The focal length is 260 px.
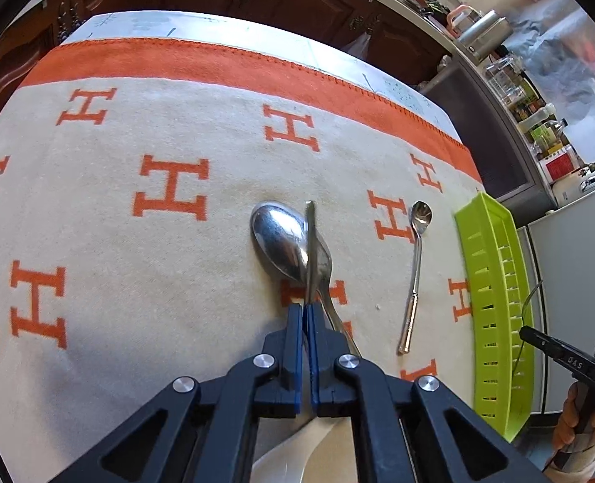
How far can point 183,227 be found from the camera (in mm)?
136

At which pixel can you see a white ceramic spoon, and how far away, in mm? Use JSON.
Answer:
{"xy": [287, 459], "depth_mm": 110}

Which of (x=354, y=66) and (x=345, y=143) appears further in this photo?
(x=354, y=66)

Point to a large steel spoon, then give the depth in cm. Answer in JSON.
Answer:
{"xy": [279, 239], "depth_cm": 14.6}

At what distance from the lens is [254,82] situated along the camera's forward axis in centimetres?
20.1

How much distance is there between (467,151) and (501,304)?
0.319 m

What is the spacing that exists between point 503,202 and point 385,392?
0.775 m

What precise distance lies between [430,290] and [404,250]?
46mm

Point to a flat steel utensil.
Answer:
[310,251]

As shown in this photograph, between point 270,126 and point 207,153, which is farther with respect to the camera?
point 270,126

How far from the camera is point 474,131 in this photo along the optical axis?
0.637m

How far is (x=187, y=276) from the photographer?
0.419ft

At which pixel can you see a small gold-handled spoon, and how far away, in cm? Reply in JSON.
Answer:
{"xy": [416, 272], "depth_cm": 20.0}

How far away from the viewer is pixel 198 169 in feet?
0.495

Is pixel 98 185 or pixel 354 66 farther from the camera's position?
pixel 354 66

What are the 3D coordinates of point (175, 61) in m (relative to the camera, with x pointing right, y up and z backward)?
(-0.113, 0.168, -0.174)

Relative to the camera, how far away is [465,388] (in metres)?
0.188

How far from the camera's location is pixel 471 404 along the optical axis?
0.185 metres

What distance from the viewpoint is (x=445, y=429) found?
0.143 ft

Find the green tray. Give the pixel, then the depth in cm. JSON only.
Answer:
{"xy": [495, 298], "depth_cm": 20.0}

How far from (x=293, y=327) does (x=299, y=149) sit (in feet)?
0.462

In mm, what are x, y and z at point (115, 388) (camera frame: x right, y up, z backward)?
(-93, -75, -90)
